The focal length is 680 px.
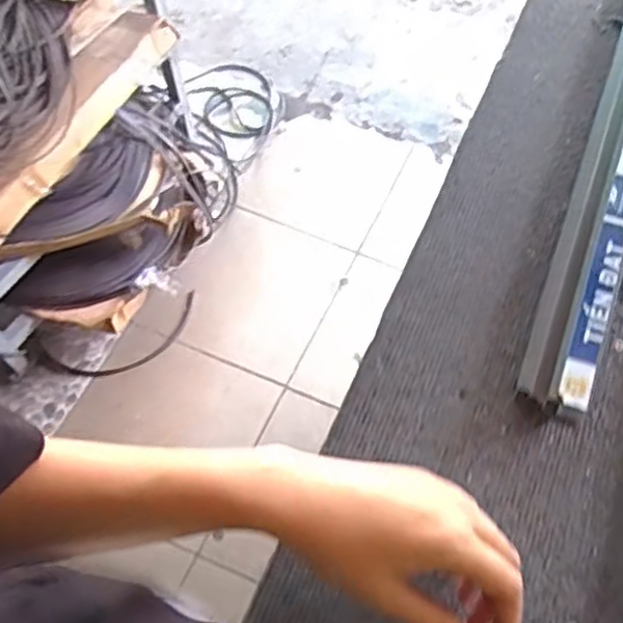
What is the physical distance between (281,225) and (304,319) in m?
0.290

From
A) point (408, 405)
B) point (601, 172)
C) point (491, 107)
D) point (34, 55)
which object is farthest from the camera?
point (34, 55)

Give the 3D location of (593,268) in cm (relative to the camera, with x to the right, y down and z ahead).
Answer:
(20.1, -3.0, 46.6)

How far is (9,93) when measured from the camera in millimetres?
1116

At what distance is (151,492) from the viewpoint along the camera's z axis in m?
0.349

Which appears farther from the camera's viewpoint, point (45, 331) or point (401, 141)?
point (401, 141)

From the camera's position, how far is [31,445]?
367mm

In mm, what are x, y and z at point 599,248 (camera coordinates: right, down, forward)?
(209, -45, 473)

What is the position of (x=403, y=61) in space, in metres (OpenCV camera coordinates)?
(0.284, -0.745, 2.063)

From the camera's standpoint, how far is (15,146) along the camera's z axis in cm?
112.8

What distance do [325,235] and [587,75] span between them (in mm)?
1230

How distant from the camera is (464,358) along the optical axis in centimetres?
46.3

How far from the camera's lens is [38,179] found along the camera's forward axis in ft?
3.884

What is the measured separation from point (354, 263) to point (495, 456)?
1.334 m

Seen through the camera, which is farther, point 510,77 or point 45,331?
point 45,331

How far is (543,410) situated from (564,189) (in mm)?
188

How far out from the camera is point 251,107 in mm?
2007

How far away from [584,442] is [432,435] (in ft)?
0.328

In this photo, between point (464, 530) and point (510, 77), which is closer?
point (464, 530)

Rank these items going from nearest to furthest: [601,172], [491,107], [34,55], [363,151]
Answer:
1. [601,172]
2. [491,107]
3. [34,55]
4. [363,151]

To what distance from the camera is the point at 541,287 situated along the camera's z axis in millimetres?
479

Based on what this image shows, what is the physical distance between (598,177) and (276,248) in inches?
51.26

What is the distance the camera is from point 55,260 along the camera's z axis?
146.0 centimetres
